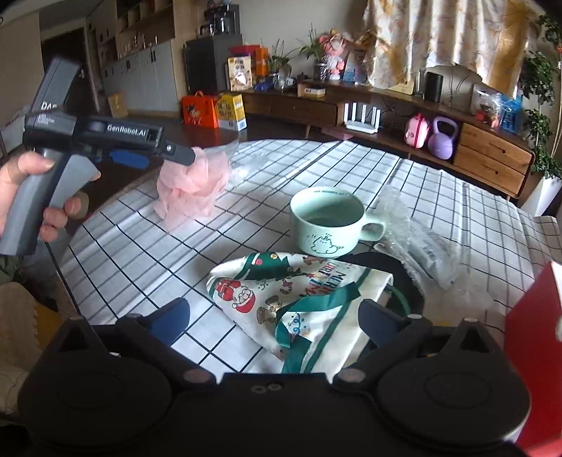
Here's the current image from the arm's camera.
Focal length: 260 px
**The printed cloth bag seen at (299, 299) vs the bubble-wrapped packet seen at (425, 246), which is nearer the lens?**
The printed cloth bag

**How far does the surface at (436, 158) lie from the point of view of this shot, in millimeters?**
1345 millimeters

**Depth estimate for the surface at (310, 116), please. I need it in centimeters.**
174.3 centimeters

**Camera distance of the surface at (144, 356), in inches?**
2.5 inches

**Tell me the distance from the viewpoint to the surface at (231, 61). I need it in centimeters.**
182.4 centimeters

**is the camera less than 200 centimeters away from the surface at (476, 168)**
Yes

